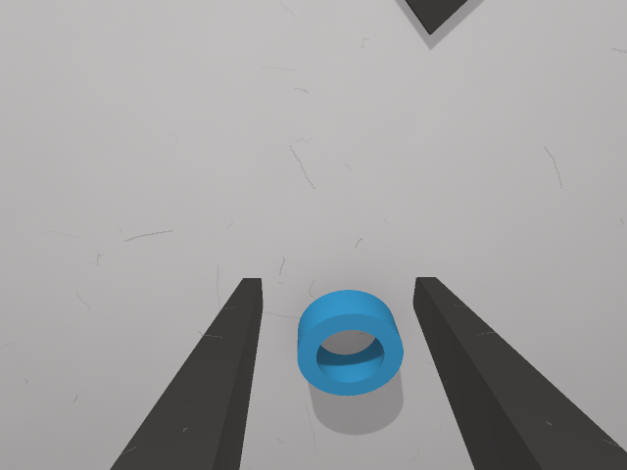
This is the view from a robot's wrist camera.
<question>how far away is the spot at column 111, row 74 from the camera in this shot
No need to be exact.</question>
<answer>Close to 14 cm.</answer>
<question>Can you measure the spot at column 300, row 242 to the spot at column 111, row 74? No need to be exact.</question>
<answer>10 cm</answer>
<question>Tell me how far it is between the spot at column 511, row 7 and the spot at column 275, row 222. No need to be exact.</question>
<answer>Around 12 cm, point to point.</answer>
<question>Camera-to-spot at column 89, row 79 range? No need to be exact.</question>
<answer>Looks like 14 cm.</answer>
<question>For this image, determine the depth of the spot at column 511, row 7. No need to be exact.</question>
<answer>Estimated at 13 cm.</answer>
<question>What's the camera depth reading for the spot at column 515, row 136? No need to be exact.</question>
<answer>Estimated at 15 cm.</answer>
